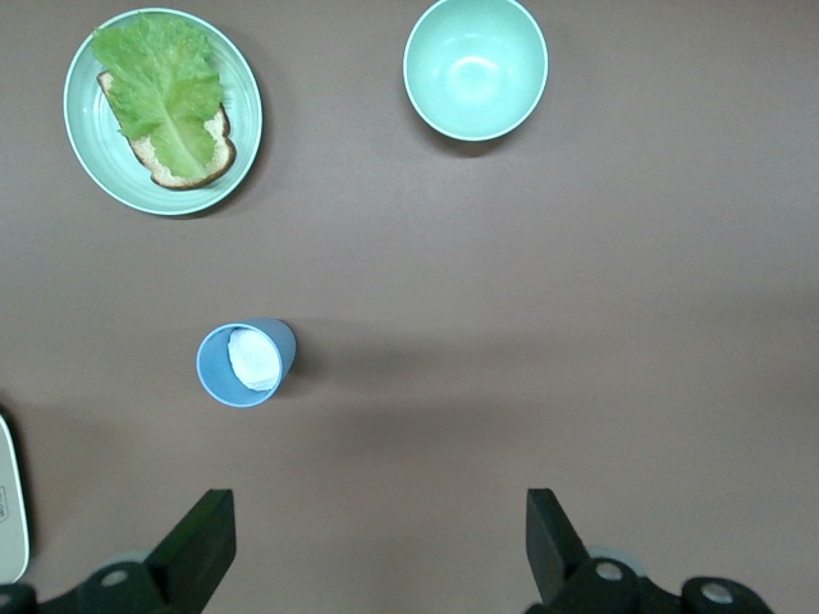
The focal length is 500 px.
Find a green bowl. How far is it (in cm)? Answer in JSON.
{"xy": [476, 56], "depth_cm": 49.4}
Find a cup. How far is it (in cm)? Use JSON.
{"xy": [214, 370], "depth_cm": 48.9}
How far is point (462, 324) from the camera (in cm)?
54.7
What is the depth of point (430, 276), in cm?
53.9
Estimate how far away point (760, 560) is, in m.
0.592
